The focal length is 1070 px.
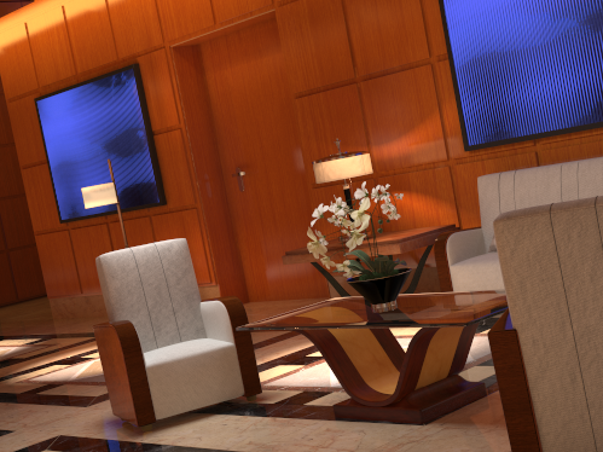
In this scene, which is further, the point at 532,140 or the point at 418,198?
the point at 418,198

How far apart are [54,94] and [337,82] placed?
4227 millimetres

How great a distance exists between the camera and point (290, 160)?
10122 mm

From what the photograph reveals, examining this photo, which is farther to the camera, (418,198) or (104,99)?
(104,99)

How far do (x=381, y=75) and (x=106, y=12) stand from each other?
3.72 metres

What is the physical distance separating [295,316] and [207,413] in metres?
0.85

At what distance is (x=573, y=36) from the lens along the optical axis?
7.35 metres

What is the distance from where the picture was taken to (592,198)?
11.2ft

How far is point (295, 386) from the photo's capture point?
6203 millimetres

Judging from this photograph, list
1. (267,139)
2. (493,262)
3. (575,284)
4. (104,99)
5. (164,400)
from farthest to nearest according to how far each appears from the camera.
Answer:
1. (104,99)
2. (267,139)
3. (493,262)
4. (164,400)
5. (575,284)

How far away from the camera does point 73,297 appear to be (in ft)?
41.5

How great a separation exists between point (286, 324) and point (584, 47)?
3307mm

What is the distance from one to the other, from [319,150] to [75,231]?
410cm

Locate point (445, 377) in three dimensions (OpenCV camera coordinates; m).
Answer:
(0.69, 0.73, 5.13)

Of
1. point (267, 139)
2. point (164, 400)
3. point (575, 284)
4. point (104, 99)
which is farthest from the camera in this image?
point (104, 99)

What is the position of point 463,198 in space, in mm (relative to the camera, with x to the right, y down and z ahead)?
(1257, -209, 8301)

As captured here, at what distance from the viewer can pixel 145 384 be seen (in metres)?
5.70

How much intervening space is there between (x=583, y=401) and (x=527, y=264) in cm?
51

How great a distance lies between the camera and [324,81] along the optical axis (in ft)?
30.0

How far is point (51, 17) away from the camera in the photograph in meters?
11.9

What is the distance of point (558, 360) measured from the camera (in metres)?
3.56

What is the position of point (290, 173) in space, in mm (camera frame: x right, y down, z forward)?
(-101, -495, 10151)

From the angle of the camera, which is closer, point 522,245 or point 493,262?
point 522,245
